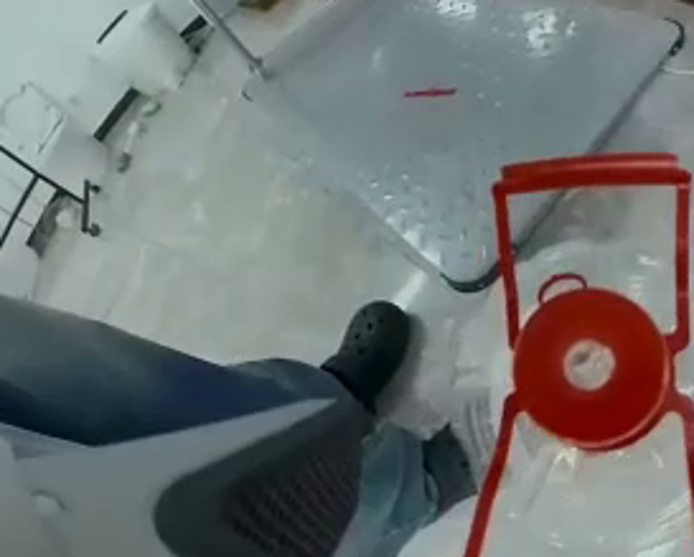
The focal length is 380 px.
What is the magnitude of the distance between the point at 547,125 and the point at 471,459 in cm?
57.1

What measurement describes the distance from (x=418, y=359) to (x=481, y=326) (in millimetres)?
138

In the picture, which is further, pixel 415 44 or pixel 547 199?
pixel 415 44

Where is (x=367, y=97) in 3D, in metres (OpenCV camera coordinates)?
(0.023, -0.386, 0.811)

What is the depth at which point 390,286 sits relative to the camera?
0.830 m

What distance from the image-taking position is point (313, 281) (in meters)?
0.970

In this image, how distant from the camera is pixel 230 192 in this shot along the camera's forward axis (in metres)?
1.371

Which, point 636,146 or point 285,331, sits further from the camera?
point 285,331

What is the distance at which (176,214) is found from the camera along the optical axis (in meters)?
1.560

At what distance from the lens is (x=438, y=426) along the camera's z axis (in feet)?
2.195

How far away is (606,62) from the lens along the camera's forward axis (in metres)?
0.488

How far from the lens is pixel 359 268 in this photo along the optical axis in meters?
0.898

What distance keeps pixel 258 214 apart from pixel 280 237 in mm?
156

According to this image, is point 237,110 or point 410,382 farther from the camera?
point 237,110

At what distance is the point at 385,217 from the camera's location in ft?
2.147

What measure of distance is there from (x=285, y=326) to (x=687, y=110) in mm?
1031

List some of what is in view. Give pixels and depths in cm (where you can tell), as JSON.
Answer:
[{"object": "cart", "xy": [476, 85], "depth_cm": 63.9}, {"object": "jug", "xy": [593, 375]}]

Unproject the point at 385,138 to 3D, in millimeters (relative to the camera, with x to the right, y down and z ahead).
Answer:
(61, -264, 725)
